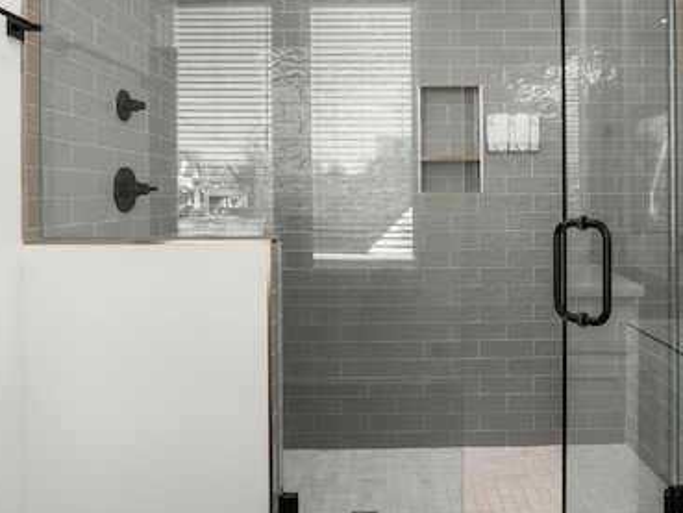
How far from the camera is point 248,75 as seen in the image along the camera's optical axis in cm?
203

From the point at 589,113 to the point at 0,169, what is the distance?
5.19 ft

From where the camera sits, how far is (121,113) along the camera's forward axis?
6.71 ft

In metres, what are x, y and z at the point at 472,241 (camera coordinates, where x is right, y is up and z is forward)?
(0.64, 0.08, 3.21)

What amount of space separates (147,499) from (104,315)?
547 millimetres

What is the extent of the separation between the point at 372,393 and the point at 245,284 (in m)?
0.55

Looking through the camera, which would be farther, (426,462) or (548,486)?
(548,486)

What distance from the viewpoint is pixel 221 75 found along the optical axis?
2032mm

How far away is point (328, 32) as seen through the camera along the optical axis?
202 centimetres

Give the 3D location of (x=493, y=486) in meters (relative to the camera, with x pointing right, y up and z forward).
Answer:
(0.63, -0.94, 2.79)

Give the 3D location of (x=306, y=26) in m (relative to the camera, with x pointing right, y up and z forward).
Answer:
(-0.11, 0.71, 2.02)

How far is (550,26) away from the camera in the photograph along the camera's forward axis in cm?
314

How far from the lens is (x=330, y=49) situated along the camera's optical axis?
79.6 inches

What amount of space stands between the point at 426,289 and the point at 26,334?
1193 mm

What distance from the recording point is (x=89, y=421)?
2.01m

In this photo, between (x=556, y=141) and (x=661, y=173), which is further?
(x=556, y=141)

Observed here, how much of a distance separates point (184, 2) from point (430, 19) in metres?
0.76

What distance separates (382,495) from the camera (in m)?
2.15

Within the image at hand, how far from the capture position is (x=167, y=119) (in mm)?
2054

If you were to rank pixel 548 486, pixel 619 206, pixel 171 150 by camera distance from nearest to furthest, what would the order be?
1. pixel 619 206
2. pixel 171 150
3. pixel 548 486

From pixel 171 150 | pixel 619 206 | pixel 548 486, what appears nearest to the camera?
pixel 619 206

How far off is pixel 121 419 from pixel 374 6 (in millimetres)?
1450

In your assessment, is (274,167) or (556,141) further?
(556,141)
